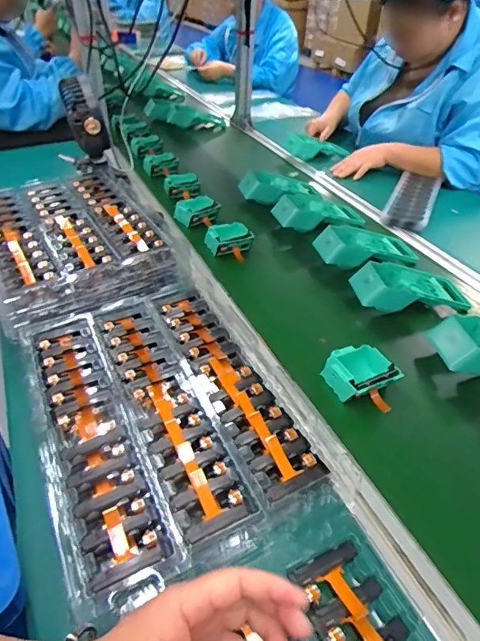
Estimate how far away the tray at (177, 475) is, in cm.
50.9
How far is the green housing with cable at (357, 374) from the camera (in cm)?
56.7
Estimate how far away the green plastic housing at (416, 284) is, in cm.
72.3
